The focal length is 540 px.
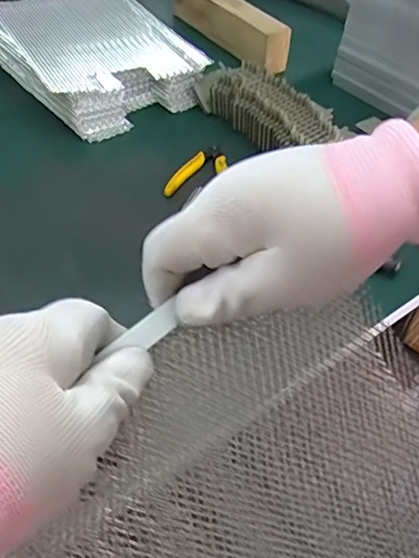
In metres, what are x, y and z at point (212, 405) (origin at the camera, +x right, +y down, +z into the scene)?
(0.002, 0.085, 0.359)

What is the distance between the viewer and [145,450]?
34.0 centimetres

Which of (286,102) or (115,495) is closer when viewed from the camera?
(115,495)

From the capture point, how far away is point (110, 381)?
20.6 cm

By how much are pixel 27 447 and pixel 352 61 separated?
0.76 m

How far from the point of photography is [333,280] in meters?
0.22

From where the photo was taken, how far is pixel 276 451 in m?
0.36

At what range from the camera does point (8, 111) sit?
2.363 ft

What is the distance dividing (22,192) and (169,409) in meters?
0.37

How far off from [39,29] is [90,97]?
7.45 inches

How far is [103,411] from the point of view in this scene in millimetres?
193

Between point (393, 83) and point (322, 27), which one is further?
point (322, 27)

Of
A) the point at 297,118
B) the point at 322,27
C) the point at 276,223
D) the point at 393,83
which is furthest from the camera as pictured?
the point at 322,27

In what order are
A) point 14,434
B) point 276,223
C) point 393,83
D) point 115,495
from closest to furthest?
point 14,434, point 276,223, point 115,495, point 393,83

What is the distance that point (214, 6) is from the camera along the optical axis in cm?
87.0

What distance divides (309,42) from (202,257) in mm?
902

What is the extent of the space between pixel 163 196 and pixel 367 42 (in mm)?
382

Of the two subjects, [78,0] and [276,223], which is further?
[78,0]

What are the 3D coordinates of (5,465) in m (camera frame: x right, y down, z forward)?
(-0.059, 0.054, 0.157)

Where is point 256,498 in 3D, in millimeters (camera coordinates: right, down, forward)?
(31, 146, 352)

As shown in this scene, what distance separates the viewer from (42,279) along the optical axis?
0.57 meters

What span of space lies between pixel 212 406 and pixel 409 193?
0.678 feet

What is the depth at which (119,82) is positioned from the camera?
0.71 metres
